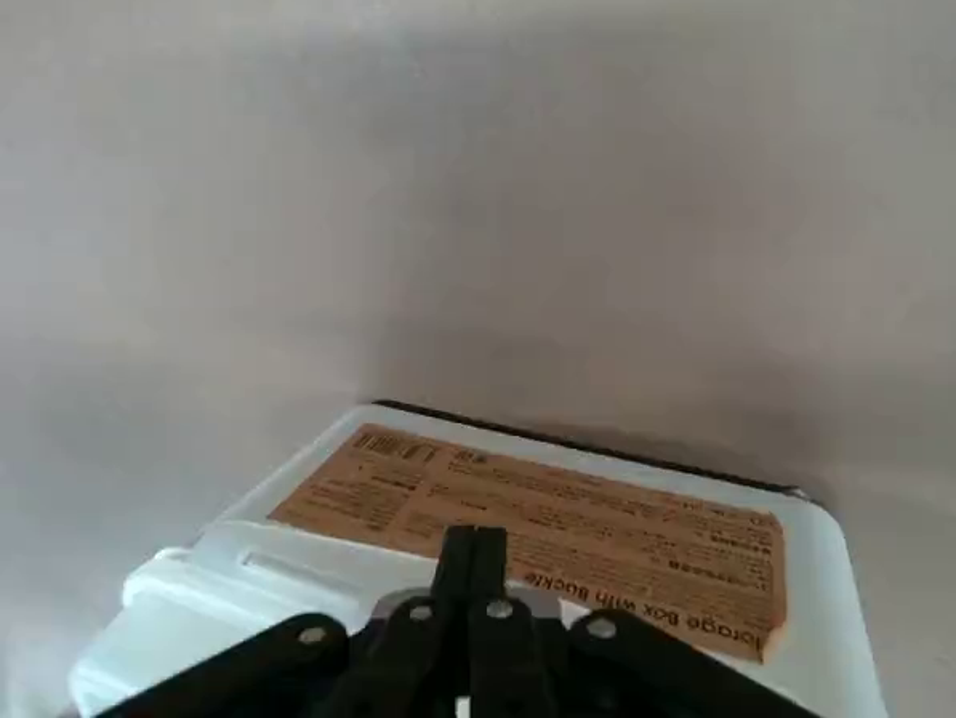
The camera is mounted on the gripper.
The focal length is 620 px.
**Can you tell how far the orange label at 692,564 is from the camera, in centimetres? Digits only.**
18.2

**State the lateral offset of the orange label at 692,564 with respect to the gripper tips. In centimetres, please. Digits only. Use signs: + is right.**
6.1

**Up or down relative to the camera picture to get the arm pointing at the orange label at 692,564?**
down

